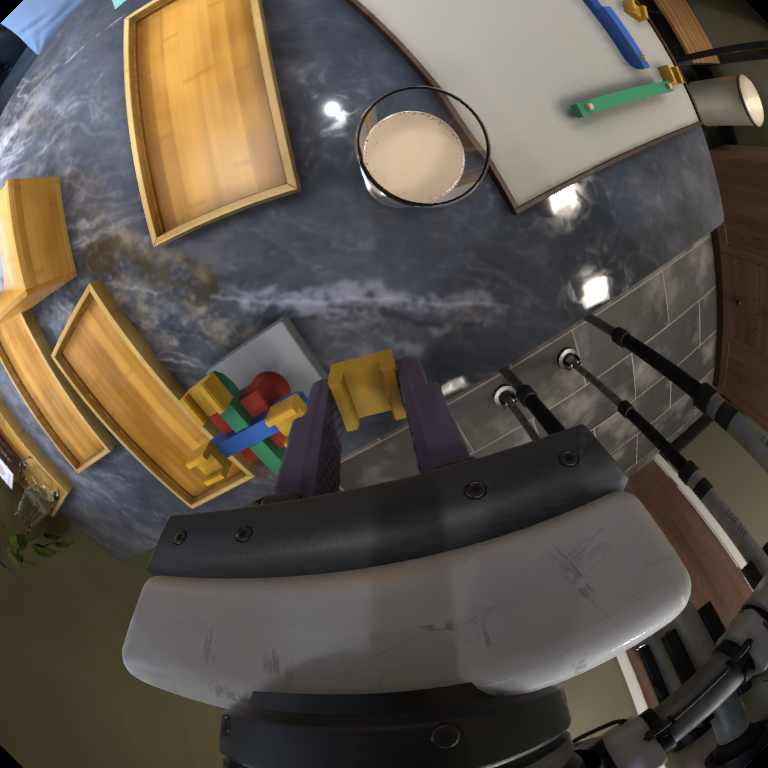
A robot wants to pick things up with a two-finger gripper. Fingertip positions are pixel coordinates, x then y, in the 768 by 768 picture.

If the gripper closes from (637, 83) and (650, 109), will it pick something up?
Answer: No

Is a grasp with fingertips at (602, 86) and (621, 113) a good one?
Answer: Yes

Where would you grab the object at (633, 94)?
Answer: [[614, 83], [628, 111]]

